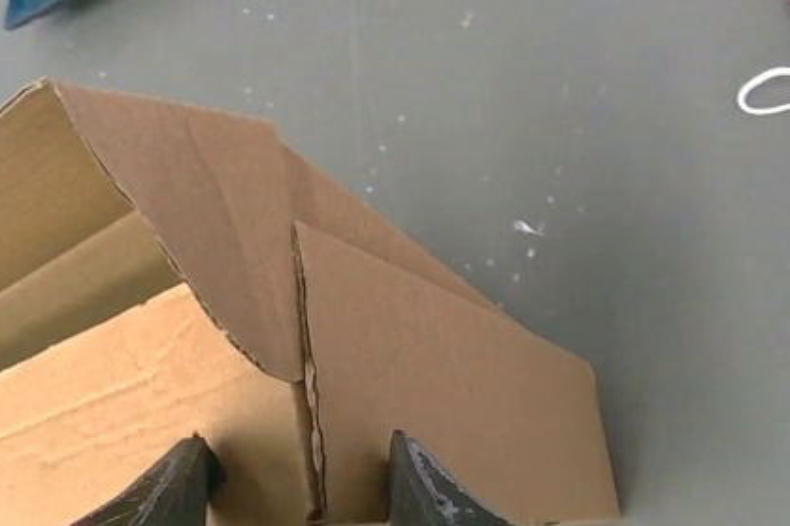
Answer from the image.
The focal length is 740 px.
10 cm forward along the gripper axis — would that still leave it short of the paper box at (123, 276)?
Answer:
Nope
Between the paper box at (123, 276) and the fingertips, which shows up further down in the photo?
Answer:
The fingertips
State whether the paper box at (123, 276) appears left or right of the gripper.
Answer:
left
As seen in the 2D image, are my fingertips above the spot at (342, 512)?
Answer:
Yep
